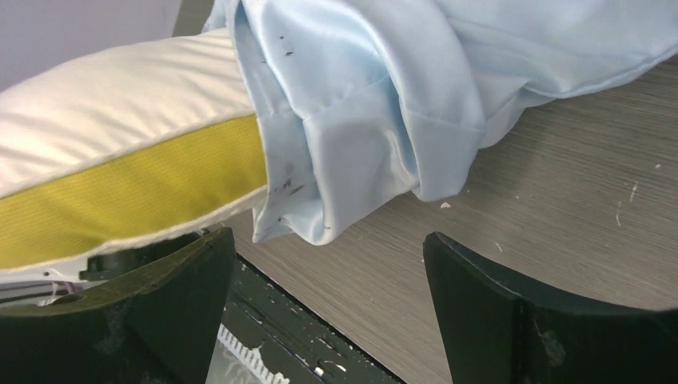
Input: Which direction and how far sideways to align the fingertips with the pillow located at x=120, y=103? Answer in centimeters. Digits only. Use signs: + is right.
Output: -8.0
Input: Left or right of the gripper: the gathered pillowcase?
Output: right
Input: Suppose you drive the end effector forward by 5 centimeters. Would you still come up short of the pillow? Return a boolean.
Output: false
